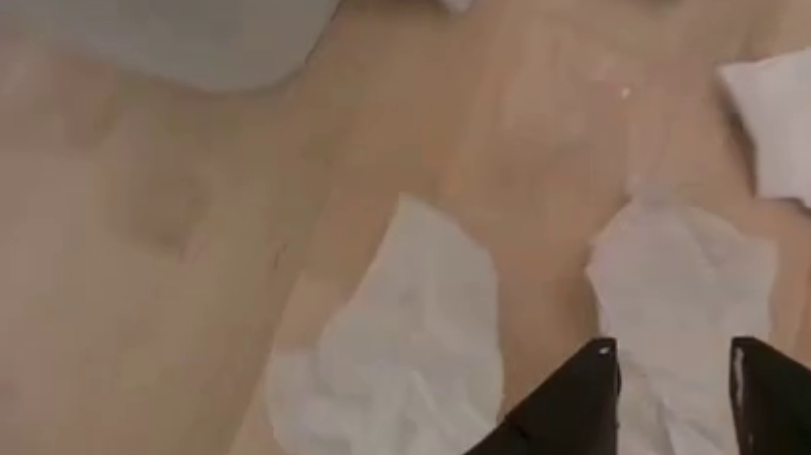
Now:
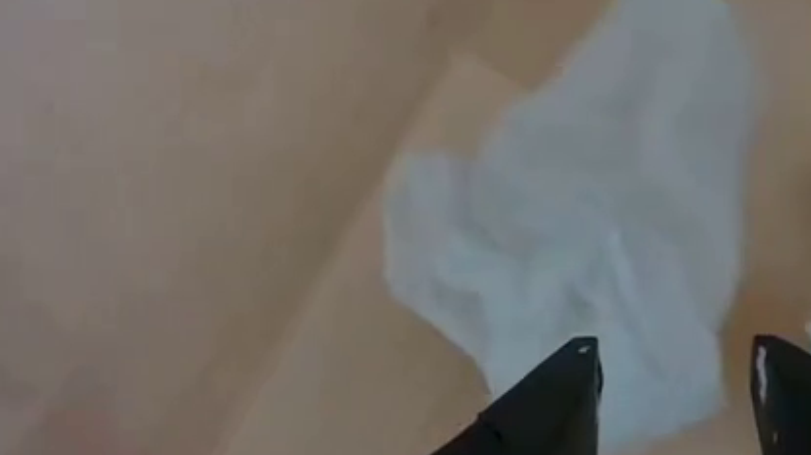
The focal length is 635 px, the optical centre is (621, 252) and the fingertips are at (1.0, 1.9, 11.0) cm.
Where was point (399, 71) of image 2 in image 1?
[257, 300]
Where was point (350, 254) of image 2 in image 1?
[247, 430]
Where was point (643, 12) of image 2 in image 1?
[407, 236]
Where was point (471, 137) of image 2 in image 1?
[316, 333]
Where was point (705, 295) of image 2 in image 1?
[487, 396]
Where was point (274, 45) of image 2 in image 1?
[165, 304]
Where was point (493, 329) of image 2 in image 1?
[354, 453]
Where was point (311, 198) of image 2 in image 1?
[211, 399]
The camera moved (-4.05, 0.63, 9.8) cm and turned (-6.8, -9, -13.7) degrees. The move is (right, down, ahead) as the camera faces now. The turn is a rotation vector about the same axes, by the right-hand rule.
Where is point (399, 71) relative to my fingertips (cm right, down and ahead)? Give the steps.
In image 1: (257, 300)
Lens distortion: small
With the camera's turn undone = (257, 300) rotated by (6.8, 9, 13.7) degrees = (385, 154)
Disparity in y = 154 - 71 = 83 px
Pixels from centre = 154 - 252 = -98 px
Depth = (focal length · move down - pixels from centre · move ahead) / disparity = (635 · 0.63 - (-98) · 9.8) / 83 = (400.05 - (-960.4)) / 83 = 1360.45 / 83 = 16.4 cm
Right of the camera = (x - centre x) · depth / focal length = (399 - 621) · 16.4 / 635 = -5.7 cm
Down from the camera = (y - centre y) · depth / focal length = (71 - 252) · 16.4 / 635 = -4.7 cm
From the fingertips = (right, down, depth) - fingertips = (-5.7, -4.7, 16.4) - (1.0, 1.9, 11.0) = (-6.7, -6.6, 5.4) cm
Would closing now pinch that exact spot? no
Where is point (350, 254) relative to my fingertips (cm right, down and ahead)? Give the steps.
In image 1: (247, 430)
Lens distortion: small, but the parallax is too slight for a reliable depth
Estimated depth ≈ 16.0 cm
Right of the camera = (x - centre x) · depth / focal length = (350 - 621) · 16.0 / 635 = -6.8 cm
Down from the camera = (y - centre y) · depth / focal length = (254 - 252) · 16.0 / 635 = 0.1 cm
From the fingertips = (right, down, depth) - fingertips = (-6.8, 0.1, 16.0) - (1.0, 1.9, 11.0) = (-7.8, -1.8, 5.0) cm
Would closing now pinch that exact spot? no
